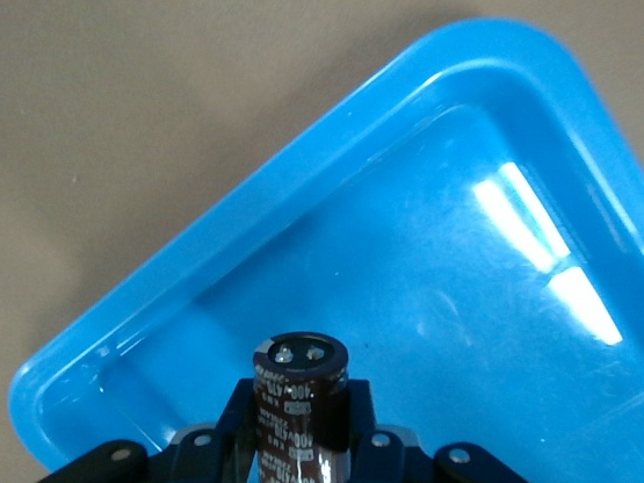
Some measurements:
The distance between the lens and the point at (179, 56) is 17.2 cm.
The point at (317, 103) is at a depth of 17.1 cm.
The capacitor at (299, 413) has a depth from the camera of 12.8 cm.
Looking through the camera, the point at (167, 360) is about 20.9 cm away.
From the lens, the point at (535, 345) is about 18.6 cm away.
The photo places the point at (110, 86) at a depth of 17.8 cm.
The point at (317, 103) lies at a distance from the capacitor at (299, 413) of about 11.0 cm.
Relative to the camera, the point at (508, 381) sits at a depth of 19.3 cm.
